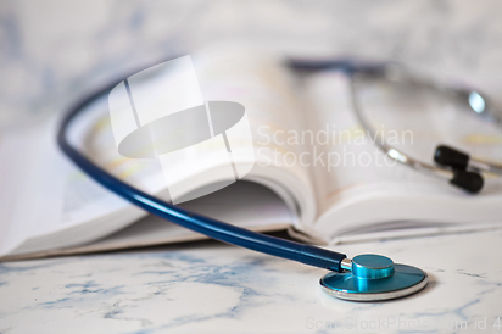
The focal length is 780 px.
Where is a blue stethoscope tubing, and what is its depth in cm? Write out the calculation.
Location: (184, 213)
Endpoints: (57, 135), (342, 270)
Apparent size = sqrt((342 - 57)**2 + (270 - 135)**2) = 315 px
Actual size ~ 15.8 cm
Distance = focal length * actual size / apparent size = 780 * 15.8 / 315 = 39.1 cm
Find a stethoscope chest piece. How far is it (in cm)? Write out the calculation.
Location: (374, 279)
Endpoints: (321, 282), (428, 277)
Apparent size = sqrt((428 - 321)**2 + (282 - 277)**2) = 107 px
Actual size ~ 5.0 cm
Distance = focal length * actual size / apparent size = 780 * 5.0 / 107 = 36.4 cm
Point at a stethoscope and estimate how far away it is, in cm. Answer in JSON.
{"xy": [342, 268], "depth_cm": 36.9}
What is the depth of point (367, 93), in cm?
58.5
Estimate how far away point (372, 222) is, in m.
0.446
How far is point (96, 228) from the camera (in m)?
0.444
